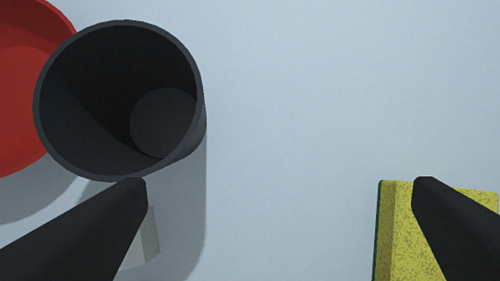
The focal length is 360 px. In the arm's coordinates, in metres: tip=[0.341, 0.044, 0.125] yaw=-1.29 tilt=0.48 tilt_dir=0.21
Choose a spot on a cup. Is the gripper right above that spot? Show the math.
Cup: at (119, 101)
Going straight down, the gripper lands at: (273, 184)
Error right in the picture: about -0.101 m
Error up in the picture: about 0.054 m
Picture right, in the arm's axes = (cos(yaw), sin(yaw)) = (cos(-1.29), sin(-1.29)) = (0.277, -0.961)
Picture up, in the arm's axes = (-sin(yaw), cos(yaw)) = (0.961, 0.277)
Move = error right * picture right + error up * picture up = -0.101 * (0.277, -0.961) + 0.054 * (0.961, 0.277) = (0.024, 0.112) m
Goal = tip + move = (0.341, 0.044) + (0.024, 0.112) = (0.365, 0.156) m
Length of the move = sqrt(0.024^2 + 0.112^2) = 0.115 m
Lined up (within 0.02 m)? 0.115 >= 0.02, so no
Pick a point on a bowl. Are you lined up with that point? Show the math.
Bowl: at (17, 72)
Going straight down, the gripper lands at: (273, 184)
Error right in the picture: about -0.179 m
Error up in the picture: about 0.078 m
Picture right, in the arm's axes = (cos(yaw), sin(yaw)) = (cos(-1.29), sin(-1.29)) = (0.277, -0.961)
Picture up, in the arm's axes = (-sin(yaw), cos(yaw)) = (0.961, 0.277)
Move = error right * picture right + error up * picture up = -0.179 * (0.277, -0.961) + 0.078 * (0.961, 0.277) = (0.025, 0.194) m
Goal = tip + move = (0.341, 0.044) + (0.025, 0.194) = (0.366, 0.238) m
Length of the move = sqrt(0.025^2 + 0.194^2) = 0.196 m
Lined up (within 0.02 m)? 0.196 >= 0.02, so no
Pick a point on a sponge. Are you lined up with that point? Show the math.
Sponge: at (411, 265)
Going straight down, the gripper lands at: (273, 184)
Error right in the picture: about 0.080 m
Error up in the picture: about -0.046 m
Picture right, in the arm's axes = (cos(yaw), sin(yaw)) = (cos(-1.29), sin(-1.29)) = (0.277, -0.961)
Picture up, in the arm's axes = (-sin(yaw), cos(yaw)) = (0.961, 0.277)
Move = error right * picture right + error up * picture up = 0.080 * (0.277, -0.961) + (-0.046) * (0.961, 0.277) = (-0.022, -0.090) m
Goal = tip + move = (0.341, 0.044) + (-0.022, -0.090) = (0.319, -0.046) m
Length of the move = sqrt((-0.022)^2 + (-0.090)^2) = 0.093 m
Lined up (within 0.02 m)? 0.093 >= 0.02, so no
